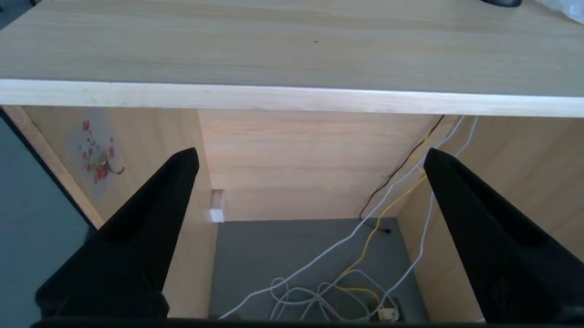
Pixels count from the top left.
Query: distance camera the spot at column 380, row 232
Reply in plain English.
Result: It's about 118.0 cm away.
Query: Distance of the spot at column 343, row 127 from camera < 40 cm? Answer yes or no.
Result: No
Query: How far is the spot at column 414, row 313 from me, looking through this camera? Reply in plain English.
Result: Looks like 102.2 cm.
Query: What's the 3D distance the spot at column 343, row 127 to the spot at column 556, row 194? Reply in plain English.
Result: roughly 49.2 cm
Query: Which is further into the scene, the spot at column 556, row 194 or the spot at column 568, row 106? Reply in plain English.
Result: The spot at column 556, row 194 is the more distant one.
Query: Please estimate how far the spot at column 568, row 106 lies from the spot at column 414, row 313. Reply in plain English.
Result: I'd say 99.3 cm.
